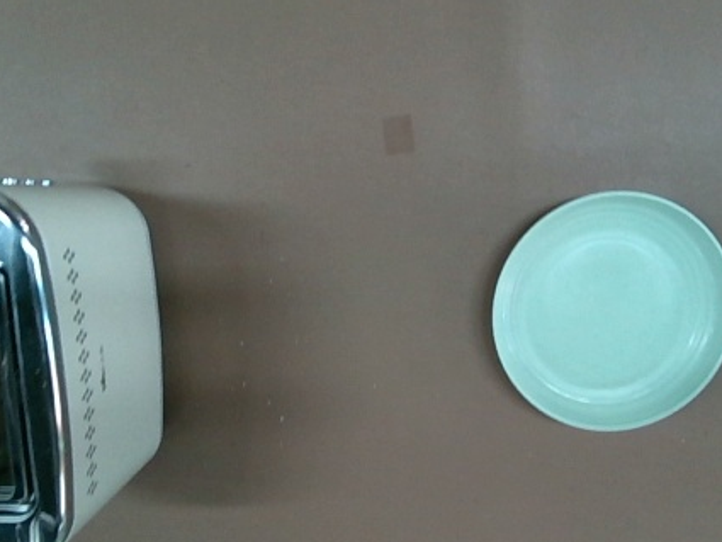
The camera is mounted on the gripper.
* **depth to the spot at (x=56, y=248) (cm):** 41
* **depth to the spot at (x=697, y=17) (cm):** 52
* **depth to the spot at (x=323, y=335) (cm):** 57
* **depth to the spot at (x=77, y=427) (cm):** 42
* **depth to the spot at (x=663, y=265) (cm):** 53
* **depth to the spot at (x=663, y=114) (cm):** 53
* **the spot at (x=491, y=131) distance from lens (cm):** 54
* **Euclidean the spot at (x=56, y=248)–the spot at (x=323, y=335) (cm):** 23
